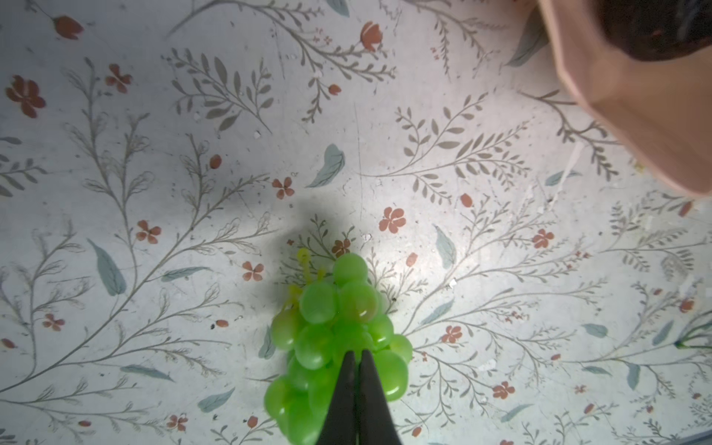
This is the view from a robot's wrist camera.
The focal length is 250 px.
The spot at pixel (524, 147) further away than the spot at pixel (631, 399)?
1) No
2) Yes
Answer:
1
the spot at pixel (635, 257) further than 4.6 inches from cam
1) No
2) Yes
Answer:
2
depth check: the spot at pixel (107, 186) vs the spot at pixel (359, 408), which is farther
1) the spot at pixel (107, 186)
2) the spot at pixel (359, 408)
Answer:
1
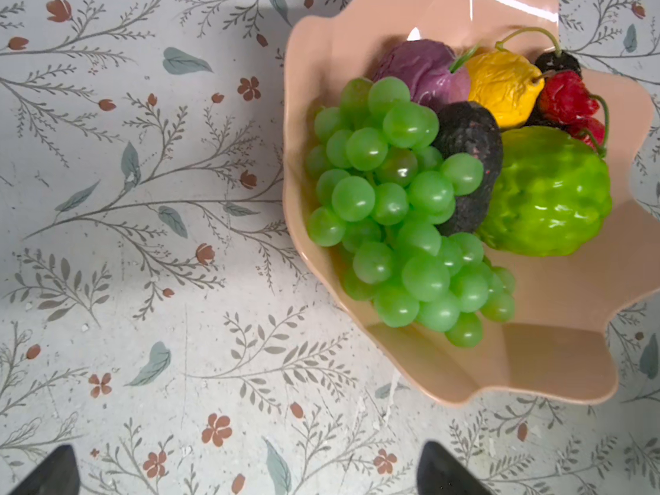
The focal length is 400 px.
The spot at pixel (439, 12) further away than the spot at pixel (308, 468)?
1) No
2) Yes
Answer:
2
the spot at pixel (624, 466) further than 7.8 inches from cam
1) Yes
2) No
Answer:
1
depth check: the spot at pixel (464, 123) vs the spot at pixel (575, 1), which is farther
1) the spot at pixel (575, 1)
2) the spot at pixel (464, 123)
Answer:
1
